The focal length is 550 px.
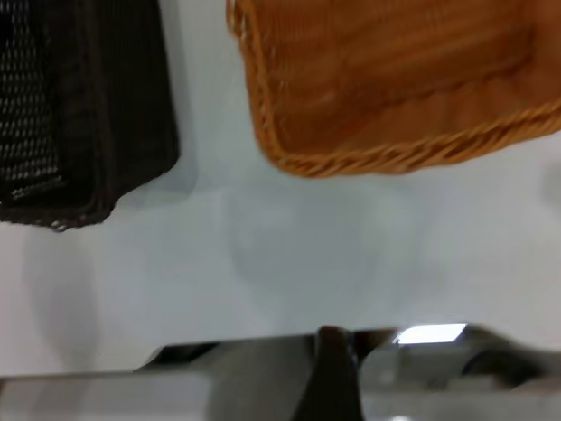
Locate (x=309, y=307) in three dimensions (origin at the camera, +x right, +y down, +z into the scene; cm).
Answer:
(2.4, 8.2, 46.5)

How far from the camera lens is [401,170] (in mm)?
321

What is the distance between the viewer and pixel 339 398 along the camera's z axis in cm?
9.3

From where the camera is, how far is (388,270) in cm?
42.2

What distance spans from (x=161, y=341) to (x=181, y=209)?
149mm

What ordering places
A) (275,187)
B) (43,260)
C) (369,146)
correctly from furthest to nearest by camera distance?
(43,260)
(275,187)
(369,146)

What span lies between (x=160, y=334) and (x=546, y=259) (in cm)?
37.3

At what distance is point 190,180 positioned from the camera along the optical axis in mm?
508

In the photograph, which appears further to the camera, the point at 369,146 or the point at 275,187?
the point at 275,187

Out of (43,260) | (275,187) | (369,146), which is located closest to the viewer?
(369,146)

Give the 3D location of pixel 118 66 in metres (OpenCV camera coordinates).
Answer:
(-0.120, -0.107, 0.411)

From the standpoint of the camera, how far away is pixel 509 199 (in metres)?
0.369

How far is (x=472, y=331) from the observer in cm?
39.5

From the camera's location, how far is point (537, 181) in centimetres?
35.8

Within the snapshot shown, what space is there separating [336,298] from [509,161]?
170 mm

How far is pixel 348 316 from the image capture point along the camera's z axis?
1.468 feet

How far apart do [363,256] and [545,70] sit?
18.2cm

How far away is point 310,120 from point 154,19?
0.176 meters

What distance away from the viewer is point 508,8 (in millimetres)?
350

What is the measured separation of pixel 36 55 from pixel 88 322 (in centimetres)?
29.1

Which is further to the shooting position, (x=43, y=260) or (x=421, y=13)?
(x=43, y=260)

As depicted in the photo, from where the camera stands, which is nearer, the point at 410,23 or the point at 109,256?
the point at 410,23

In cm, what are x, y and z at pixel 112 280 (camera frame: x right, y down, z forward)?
(-18.0, 7.5, 58.9)
